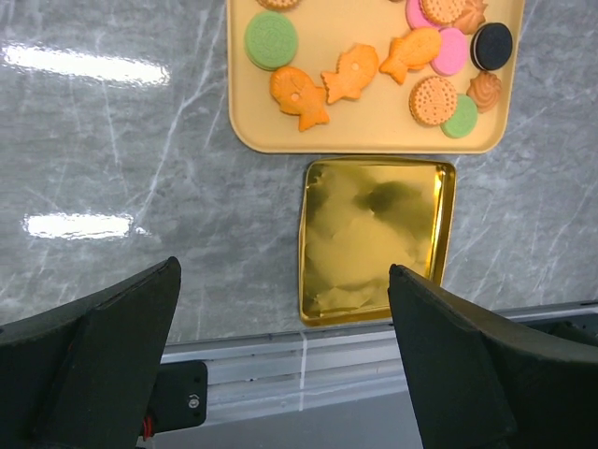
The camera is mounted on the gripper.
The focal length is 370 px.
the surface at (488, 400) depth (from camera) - 7.2 cm.
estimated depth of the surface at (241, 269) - 35.5 cm.
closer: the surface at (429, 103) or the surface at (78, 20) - The surface at (78, 20).
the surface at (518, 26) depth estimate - 37.9 cm.
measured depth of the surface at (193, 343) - 35.7 cm.
